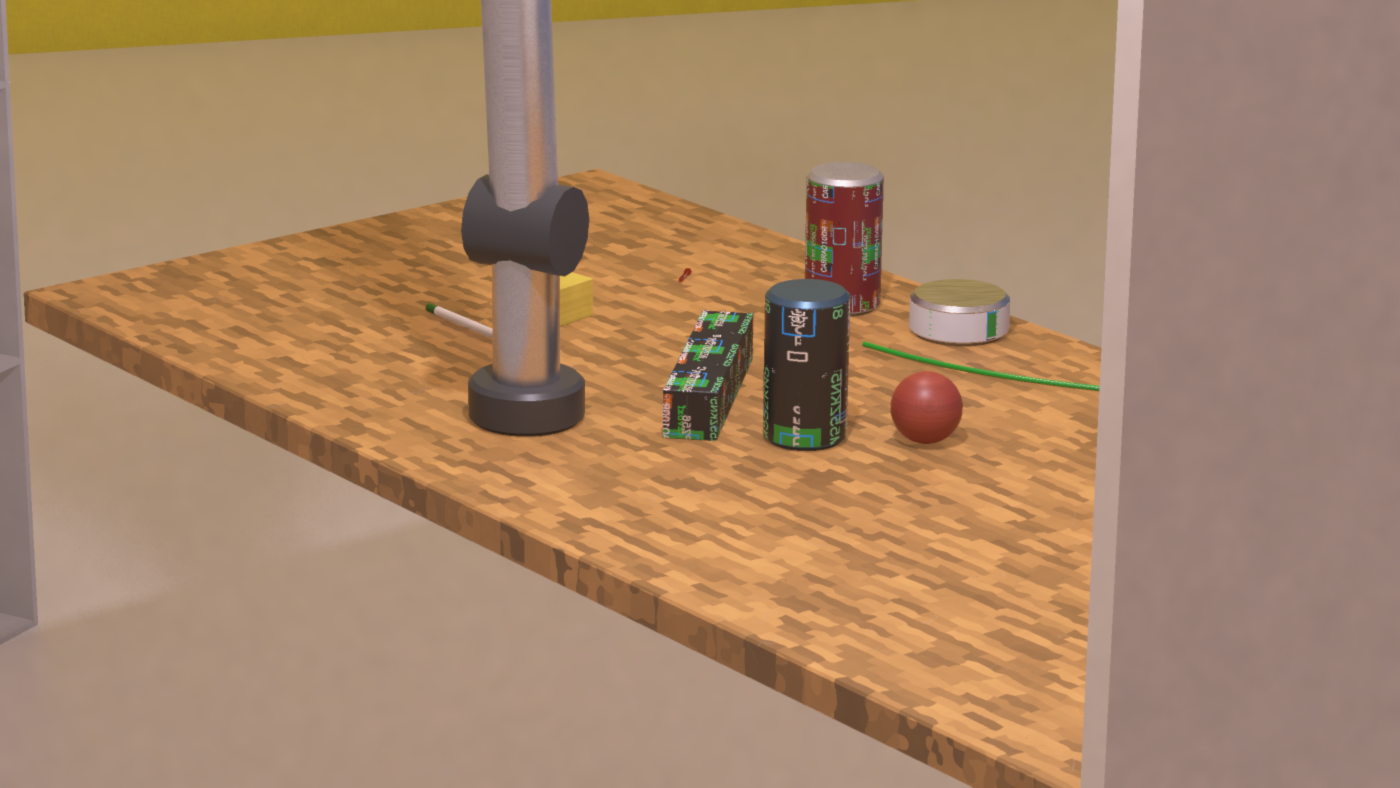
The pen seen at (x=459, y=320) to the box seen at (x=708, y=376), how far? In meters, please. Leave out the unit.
0.32

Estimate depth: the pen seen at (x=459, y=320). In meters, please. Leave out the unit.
3.21

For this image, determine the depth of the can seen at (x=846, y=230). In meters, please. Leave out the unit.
3.22

